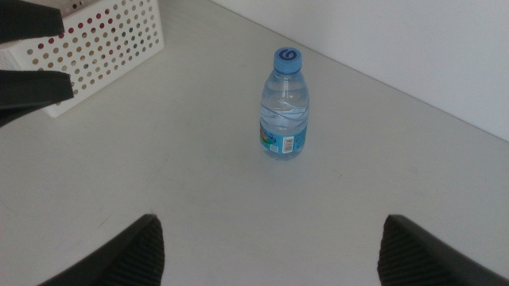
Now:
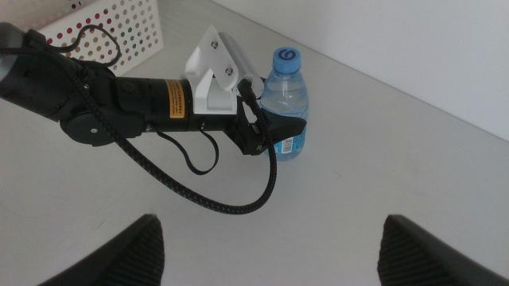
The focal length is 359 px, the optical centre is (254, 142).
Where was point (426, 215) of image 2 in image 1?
[427, 215]
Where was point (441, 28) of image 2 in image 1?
[442, 28]
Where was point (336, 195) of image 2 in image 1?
[336, 194]
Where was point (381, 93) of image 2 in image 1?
[381, 93]
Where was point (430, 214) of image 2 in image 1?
[431, 214]
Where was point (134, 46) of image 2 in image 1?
[134, 46]
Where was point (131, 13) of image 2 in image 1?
[132, 13]
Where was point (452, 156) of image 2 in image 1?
[453, 156]
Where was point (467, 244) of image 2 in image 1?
[467, 244]
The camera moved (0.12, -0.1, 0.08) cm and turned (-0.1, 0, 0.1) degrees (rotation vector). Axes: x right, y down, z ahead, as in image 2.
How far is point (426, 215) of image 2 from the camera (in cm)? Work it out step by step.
Match in image 1: (427, 215)
Lens distortion: small
Without the rotation = (427, 215) rotated by (0.1, 0, -0.1) degrees = (427, 214)
Shift in x = 427 - 426 = 1 px, too small to triangulate
Depth ≈ 46.1 cm
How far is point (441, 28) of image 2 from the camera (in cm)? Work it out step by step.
Match in image 1: (442, 28)
Lens distortion: small
Without the rotation = (442, 28) rotated by (0.1, 0, -0.1) degrees = (442, 27)
Shift in x = 442 - 441 = 1 px, too small to triangulate
Depth ≈ 50.2 cm
